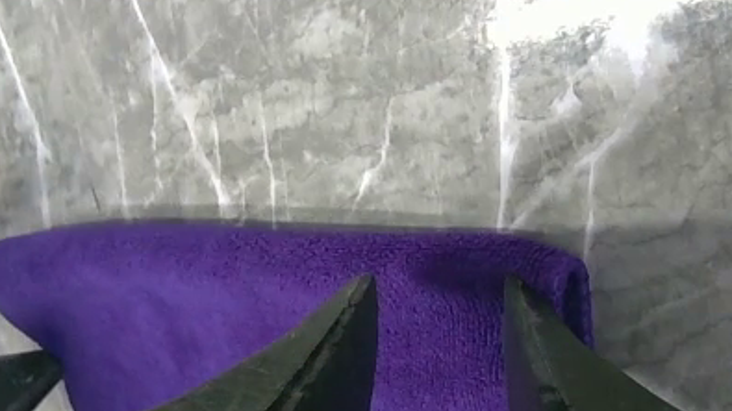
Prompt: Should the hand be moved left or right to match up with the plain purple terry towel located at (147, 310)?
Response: Left.

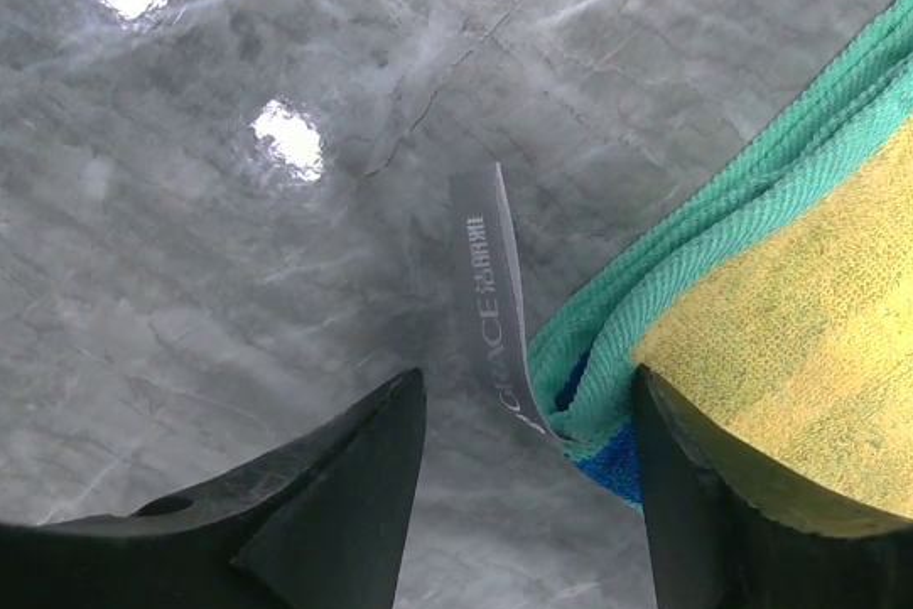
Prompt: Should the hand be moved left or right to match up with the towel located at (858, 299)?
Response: Right.

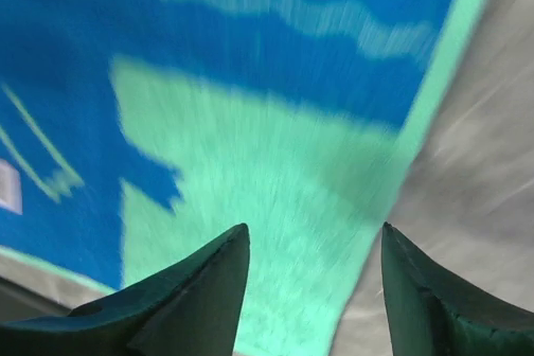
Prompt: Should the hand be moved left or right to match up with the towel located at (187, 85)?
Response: Left.

